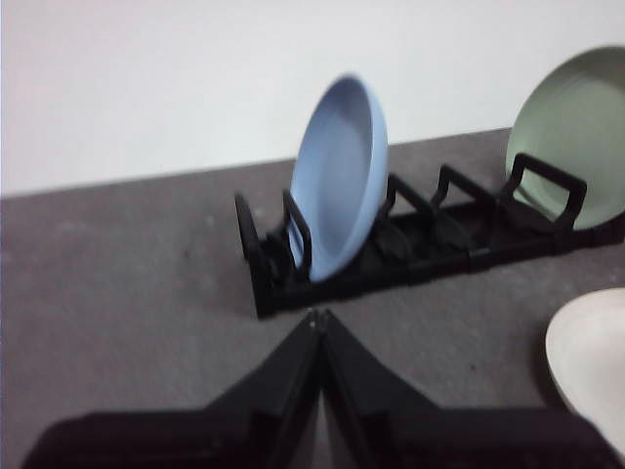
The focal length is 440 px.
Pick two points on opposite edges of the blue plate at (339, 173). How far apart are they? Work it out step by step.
True size ≈ 17.8 cm
Edges: (314, 281), (363, 83)
Size in the image = √((363 - 314)² + (281 - 83)²) = 204 px
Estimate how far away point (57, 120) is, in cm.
66.9
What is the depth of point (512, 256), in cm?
45.8
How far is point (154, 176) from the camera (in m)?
0.735
